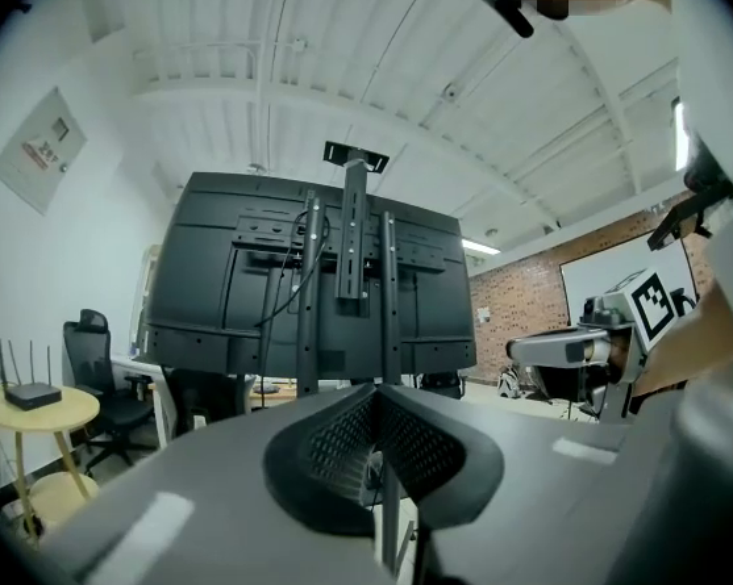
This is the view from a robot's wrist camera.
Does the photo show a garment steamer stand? no
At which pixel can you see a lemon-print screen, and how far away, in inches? can't see any lemon-print screen
